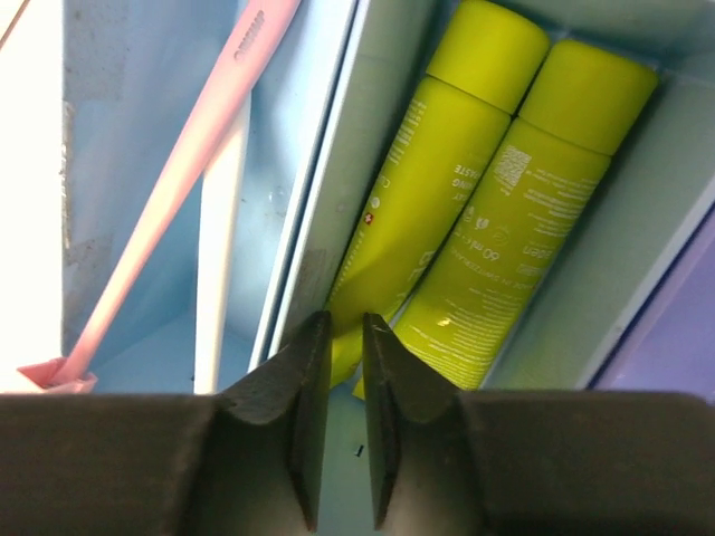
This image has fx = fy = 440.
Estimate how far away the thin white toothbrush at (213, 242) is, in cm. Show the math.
Actual size ≈ 1.1 cm
Edges: (198, 241), (232, 245)
Size in pixels = √((232 − 198)² + (245 − 241)²) = 34 px
Depth = focal length × actual size ÷ size in pixels = 440 × 1.1 ÷ 34 = 14.2 cm
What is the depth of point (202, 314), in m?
0.145
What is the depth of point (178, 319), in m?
0.206
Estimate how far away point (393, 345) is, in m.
0.108
